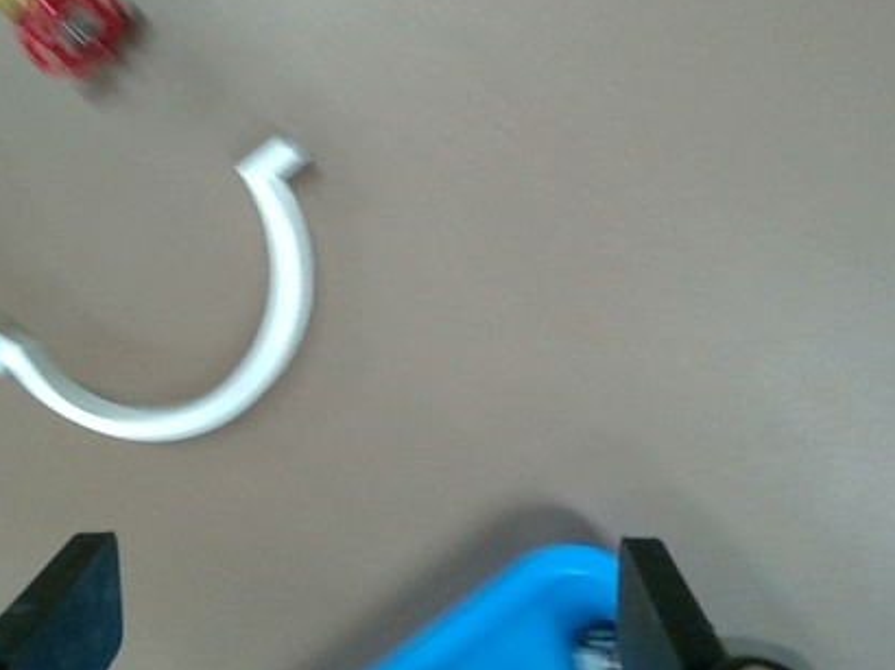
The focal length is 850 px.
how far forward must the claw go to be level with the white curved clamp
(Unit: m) 0.251 metres.
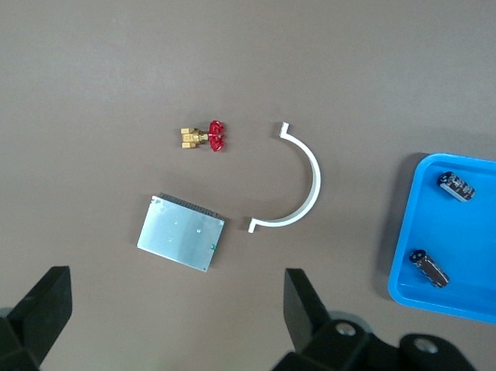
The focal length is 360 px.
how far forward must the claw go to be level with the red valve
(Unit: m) 0.436 metres.
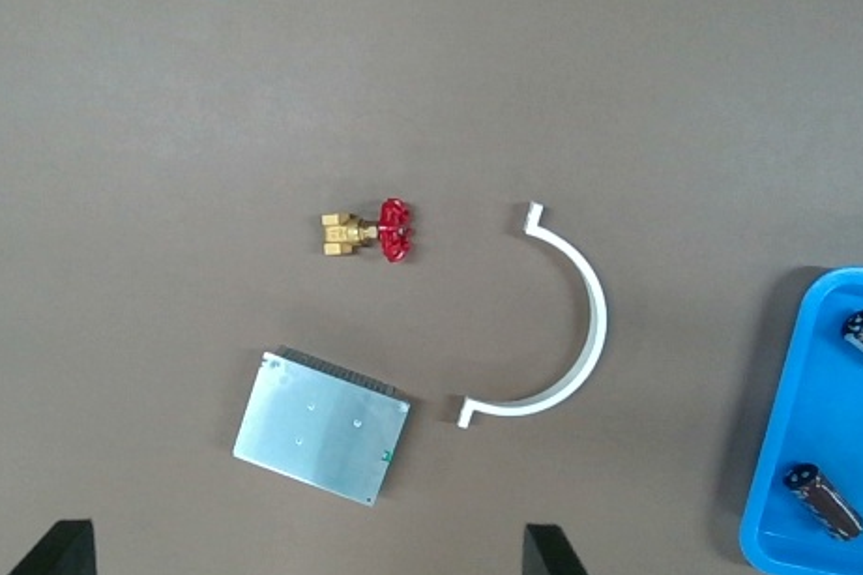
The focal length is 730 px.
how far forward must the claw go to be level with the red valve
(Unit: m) 0.427 metres.
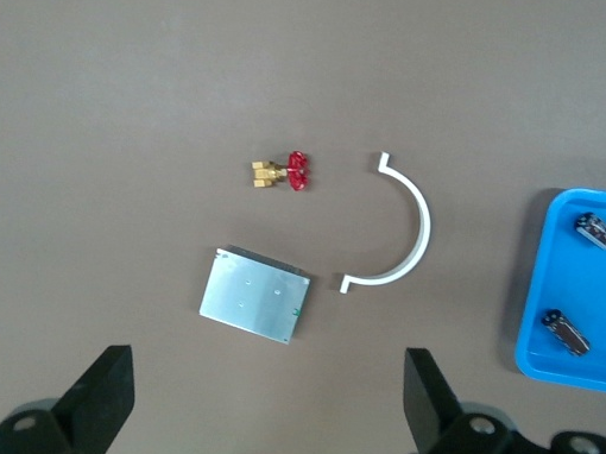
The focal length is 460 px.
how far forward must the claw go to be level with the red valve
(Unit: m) 0.437 metres.
